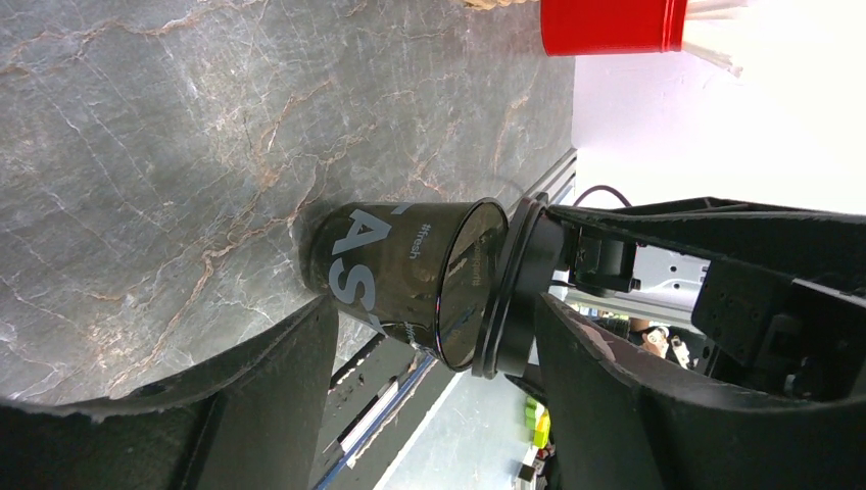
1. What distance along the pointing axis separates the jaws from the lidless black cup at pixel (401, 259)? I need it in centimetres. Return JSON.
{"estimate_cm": 4.4}
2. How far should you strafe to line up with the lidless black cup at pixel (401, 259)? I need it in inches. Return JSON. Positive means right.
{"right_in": -0.6}
